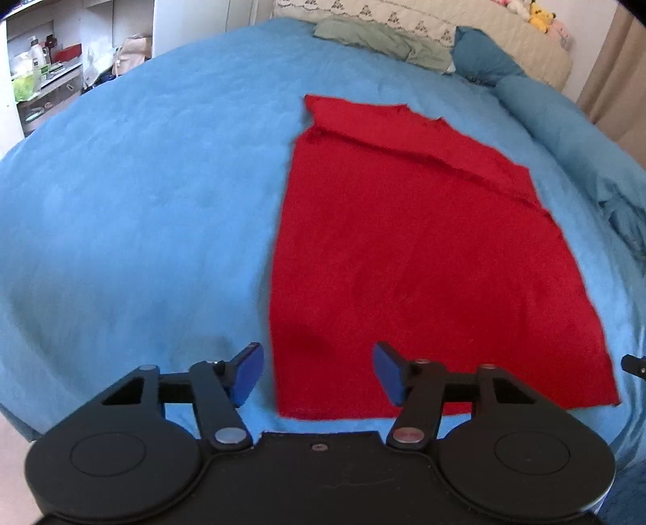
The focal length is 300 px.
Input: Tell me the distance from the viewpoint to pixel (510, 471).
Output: around 4.2 cm
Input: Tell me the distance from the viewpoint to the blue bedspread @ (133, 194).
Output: around 25.7 cm
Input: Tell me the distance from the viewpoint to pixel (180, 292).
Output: around 21.4 cm
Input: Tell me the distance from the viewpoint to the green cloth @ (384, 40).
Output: around 98.2 cm
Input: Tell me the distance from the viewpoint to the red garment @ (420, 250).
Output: around 29.3 cm
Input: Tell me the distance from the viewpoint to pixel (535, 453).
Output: around 4.5 cm
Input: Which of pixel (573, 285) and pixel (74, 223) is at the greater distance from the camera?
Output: pixel (573, 285)
